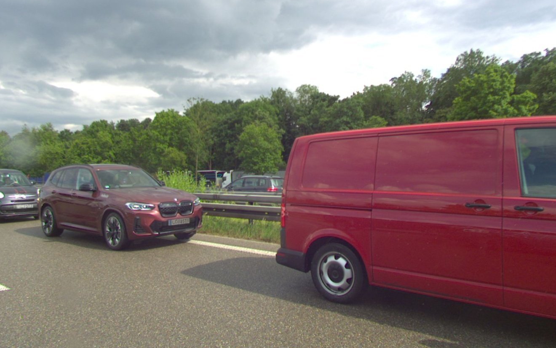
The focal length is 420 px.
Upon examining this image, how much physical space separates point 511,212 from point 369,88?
2989 inches

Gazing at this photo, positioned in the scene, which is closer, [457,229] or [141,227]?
[457,229]

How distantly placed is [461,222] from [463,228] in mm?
87

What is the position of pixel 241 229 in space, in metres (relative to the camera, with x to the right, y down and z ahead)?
(-0.84, 1.23, 9.55)

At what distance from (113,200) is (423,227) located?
5851 millimetres

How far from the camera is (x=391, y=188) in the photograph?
430cm

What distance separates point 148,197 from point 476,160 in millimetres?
5804

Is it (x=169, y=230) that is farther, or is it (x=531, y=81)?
(x=531, y=81)

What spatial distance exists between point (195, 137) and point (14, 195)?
46.0m

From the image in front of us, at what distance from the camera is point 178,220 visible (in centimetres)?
817

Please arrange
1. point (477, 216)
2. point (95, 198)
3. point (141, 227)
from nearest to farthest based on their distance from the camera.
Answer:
point (477, 216)
point (141, 227)
point (95, 198)

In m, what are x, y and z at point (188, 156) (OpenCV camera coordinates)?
(-13.89, -2.62, 64.15)

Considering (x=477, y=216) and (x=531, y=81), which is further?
(x=531, y=81)

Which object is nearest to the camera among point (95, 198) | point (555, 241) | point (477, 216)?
point (555, 241)

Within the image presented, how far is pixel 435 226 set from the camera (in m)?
4.01

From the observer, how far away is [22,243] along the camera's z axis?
8.77m

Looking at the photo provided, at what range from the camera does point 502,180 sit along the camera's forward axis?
3723mm

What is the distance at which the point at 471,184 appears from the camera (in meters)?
3.85

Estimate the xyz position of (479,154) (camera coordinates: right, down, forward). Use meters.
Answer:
(1.79, -0.17, 3.87)

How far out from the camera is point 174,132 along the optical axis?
2354 inches

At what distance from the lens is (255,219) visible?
9379 millimetres

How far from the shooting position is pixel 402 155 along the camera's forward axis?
4.32 metres

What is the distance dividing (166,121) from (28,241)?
171ft
